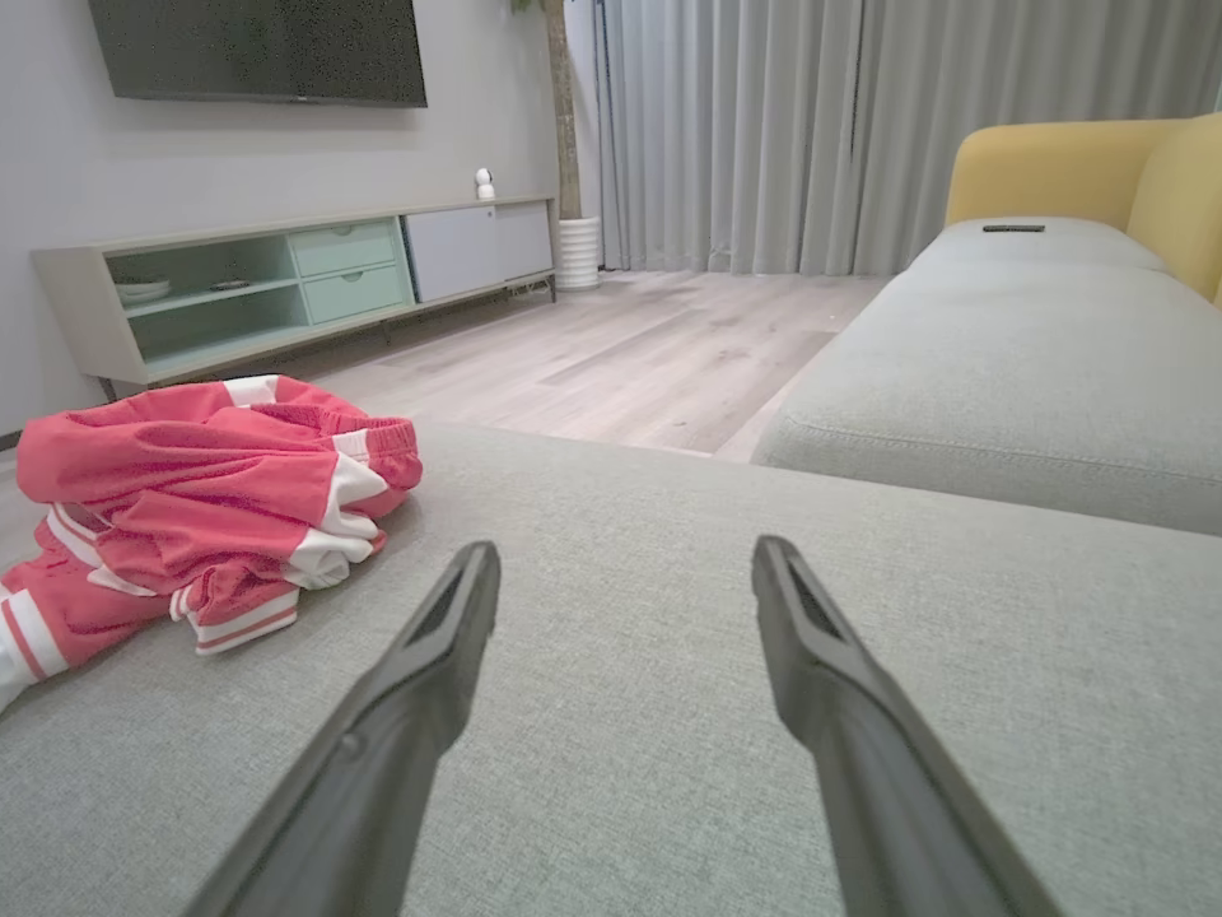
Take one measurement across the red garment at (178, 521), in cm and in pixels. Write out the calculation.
True size ≈ 20.7 cm
Opposite edges: (38, 542), (412, 487)
Size in pixels = √((412 - 38)² + (542 - 487)²) = 378 px
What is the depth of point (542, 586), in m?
0.32
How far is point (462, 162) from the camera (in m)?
2.99
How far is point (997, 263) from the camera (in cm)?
124.9
